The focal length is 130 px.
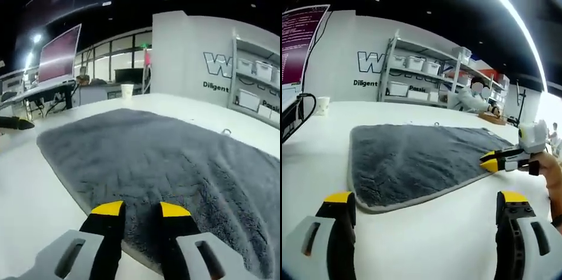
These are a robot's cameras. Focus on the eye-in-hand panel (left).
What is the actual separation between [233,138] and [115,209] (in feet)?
1.073

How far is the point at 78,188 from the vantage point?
0.433 feet

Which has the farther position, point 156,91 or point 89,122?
point 156,91

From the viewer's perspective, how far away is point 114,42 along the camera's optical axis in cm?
345.5

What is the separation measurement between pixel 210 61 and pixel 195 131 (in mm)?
2528

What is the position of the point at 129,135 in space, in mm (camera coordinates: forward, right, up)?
(257, -22, 10)

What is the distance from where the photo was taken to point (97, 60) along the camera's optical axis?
167.41 inches

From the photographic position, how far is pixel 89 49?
4262mm

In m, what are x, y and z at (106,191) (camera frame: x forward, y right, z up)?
(0.131, -0.037, -0.057)

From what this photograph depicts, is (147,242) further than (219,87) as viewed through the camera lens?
No

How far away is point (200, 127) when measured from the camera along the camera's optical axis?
1.026 feet

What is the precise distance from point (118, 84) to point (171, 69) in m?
1.127

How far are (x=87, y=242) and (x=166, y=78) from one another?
109.93 inches

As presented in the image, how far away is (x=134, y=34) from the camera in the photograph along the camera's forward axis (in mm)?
2936

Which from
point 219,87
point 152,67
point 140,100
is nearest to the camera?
point 140,100

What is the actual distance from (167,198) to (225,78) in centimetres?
266.4

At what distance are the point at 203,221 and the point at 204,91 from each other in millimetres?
2653

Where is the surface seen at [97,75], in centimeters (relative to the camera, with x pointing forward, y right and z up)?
(455.1, -173.4, 266.9)

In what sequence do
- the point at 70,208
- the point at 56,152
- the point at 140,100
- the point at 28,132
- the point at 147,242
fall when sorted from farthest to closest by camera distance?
1. the point at 140,100
2. the point at 28,132
3. the point at 56,152
4. the point at 70,208
5. the point at 147,242

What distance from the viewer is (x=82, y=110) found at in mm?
483

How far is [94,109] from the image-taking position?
19.29 inches

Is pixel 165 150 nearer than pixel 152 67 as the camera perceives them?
Yes

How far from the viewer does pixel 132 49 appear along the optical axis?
3225 mm
